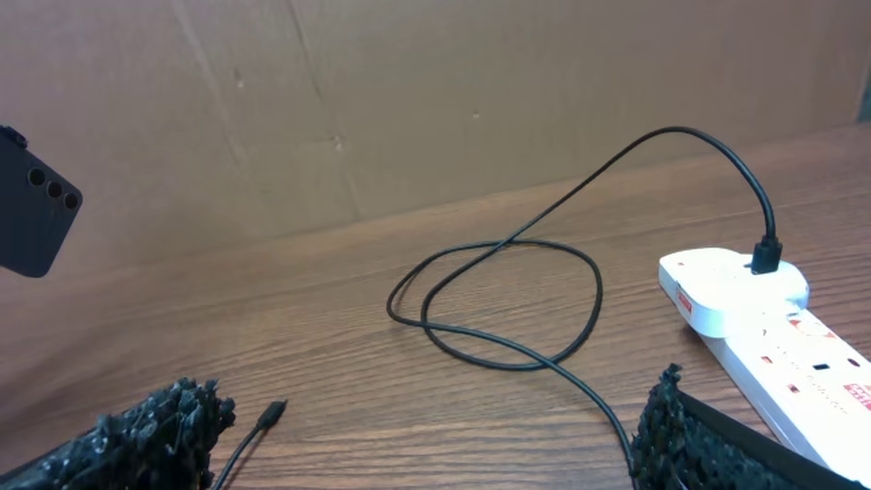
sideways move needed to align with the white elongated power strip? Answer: Right 20.8 cm
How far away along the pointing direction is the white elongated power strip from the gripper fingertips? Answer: Around 12.5 cm
